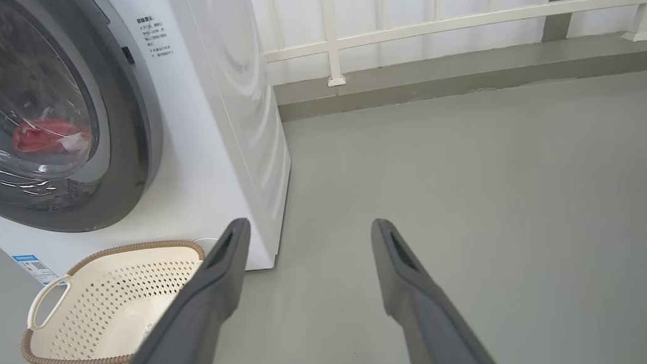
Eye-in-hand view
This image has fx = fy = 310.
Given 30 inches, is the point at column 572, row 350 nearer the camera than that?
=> yep
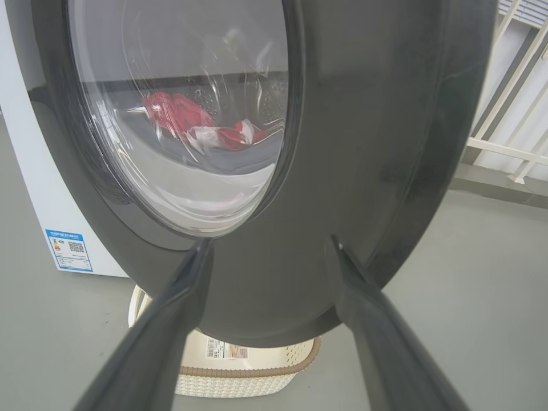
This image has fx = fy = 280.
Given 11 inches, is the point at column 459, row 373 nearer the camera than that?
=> nope
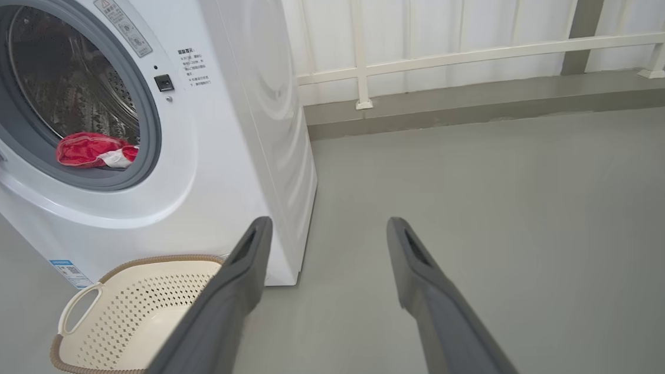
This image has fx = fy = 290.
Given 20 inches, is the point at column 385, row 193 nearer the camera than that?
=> nope
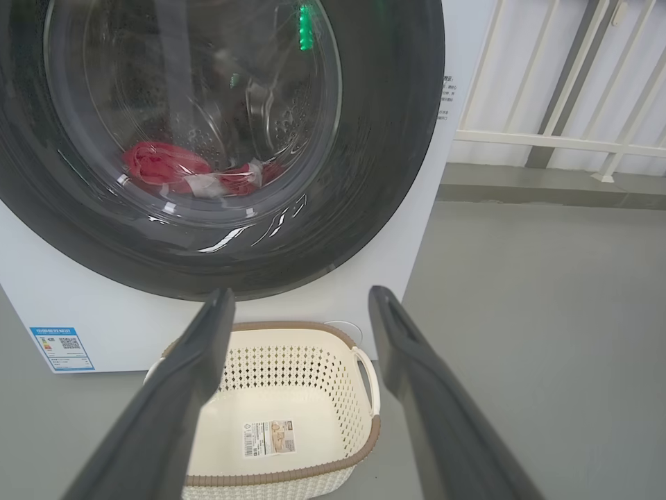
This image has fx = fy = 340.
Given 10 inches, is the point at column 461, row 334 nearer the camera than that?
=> nope
